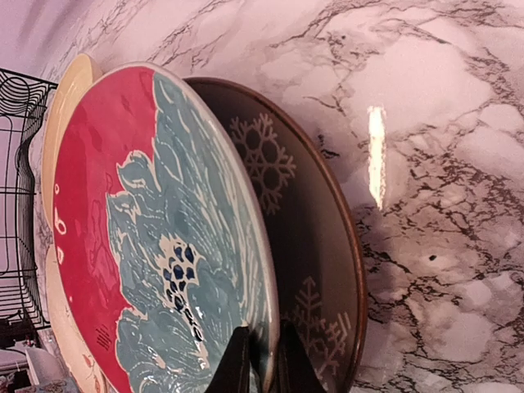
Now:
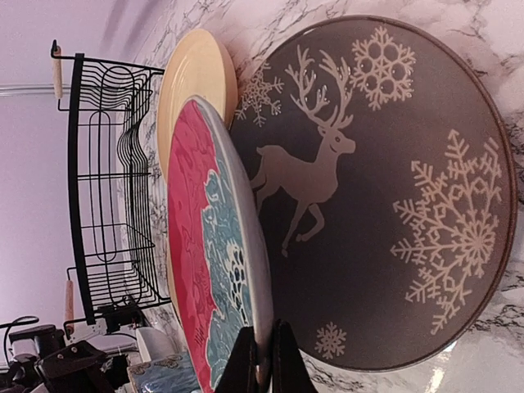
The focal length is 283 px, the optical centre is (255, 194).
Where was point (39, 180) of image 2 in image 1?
out of view
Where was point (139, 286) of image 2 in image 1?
[29, 305]
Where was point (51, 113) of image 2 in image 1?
out of view
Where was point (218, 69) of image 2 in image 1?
hidden
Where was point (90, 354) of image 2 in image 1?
moved
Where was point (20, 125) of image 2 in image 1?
out of view
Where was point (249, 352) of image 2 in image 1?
on the gripper
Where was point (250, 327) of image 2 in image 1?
on the gripper
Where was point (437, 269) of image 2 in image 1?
hidden
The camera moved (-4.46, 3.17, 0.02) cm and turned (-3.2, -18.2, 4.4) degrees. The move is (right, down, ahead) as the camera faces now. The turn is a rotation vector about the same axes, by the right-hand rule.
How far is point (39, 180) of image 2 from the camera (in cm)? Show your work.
Same point in image 1: out of view, so can't triangulate
Estimated depth ~ 79.9 cm
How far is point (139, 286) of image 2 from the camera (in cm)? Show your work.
Same point in image 1: (29, 305)
Lens distortion: too large to triangulate
Estimated depth ~ 72.9 cm
